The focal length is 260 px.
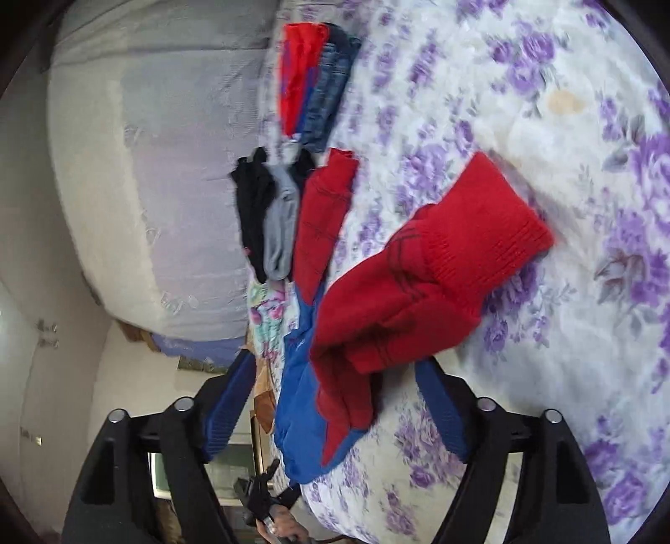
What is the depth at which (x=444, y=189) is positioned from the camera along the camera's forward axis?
13.6 cm

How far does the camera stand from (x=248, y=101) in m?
0.597

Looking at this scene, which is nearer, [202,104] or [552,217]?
[552,217]

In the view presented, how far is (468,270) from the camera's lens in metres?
0.089

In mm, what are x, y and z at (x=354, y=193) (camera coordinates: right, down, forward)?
(21, -109, 289)

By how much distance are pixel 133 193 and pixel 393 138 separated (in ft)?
3.457

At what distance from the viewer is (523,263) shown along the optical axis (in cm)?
7.8

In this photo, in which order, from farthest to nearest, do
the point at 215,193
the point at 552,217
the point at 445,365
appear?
the point at 215,193 → the point at 445,365 → the point at 552,217

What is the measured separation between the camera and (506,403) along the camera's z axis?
3.42 inches

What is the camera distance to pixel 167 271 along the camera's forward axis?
1051 mm

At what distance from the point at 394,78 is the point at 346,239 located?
0.192 metres

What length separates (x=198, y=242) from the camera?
989 millimetres

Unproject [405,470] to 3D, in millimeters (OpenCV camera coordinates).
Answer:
(50, 134, 147)

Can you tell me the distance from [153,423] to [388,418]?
6.59 inches

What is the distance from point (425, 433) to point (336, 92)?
18.15 inches

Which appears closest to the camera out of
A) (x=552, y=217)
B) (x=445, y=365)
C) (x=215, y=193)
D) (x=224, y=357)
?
(x=552, y=217)

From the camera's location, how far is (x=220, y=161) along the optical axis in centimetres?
76.0

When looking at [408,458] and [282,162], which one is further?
[282,162]

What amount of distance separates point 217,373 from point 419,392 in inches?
86.33

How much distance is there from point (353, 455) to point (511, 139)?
300mm

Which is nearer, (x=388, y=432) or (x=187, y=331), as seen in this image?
(x=388, y=432)

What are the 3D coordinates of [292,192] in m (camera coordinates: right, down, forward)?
(-0.089, -0.188, 0.491)

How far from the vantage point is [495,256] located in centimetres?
8.1
